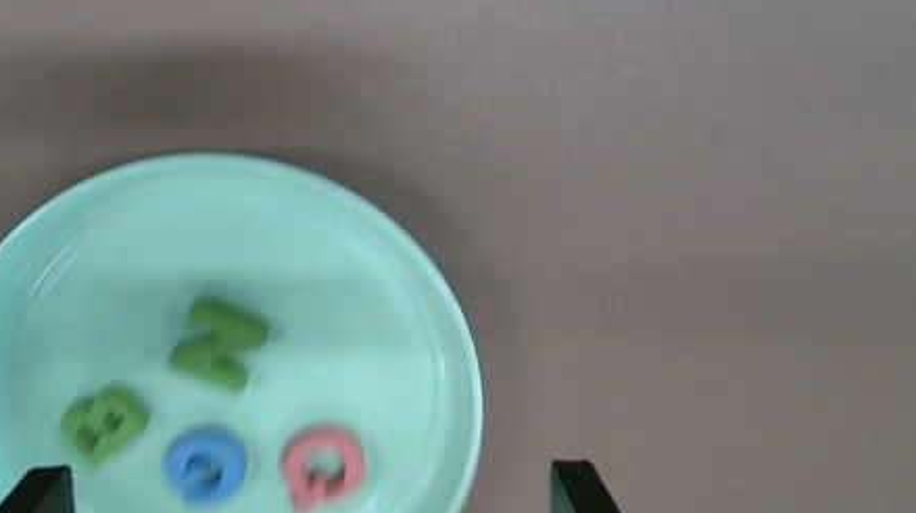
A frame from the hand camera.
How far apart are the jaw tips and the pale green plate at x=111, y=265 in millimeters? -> 167
